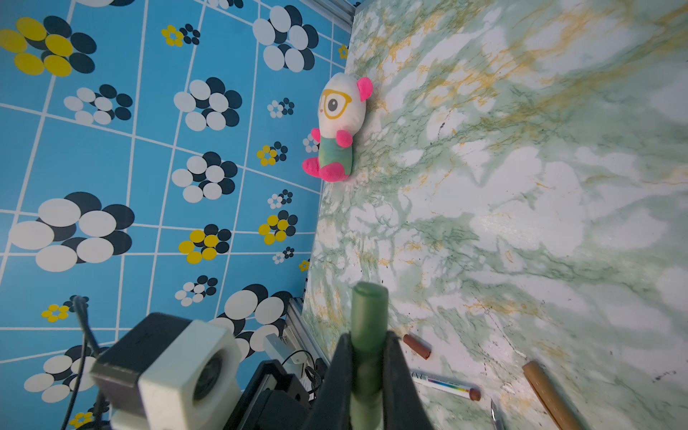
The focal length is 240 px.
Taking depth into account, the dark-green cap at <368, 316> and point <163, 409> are 4 inches apart.
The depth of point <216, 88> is 19 inches.
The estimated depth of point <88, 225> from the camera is 17 inches.
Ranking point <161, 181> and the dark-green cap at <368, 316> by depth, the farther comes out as point <161, 181>.
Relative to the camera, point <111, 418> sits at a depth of 4 inches.
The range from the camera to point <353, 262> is 18 inches.
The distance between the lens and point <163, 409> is 4 inches.
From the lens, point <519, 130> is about 10 inches away.
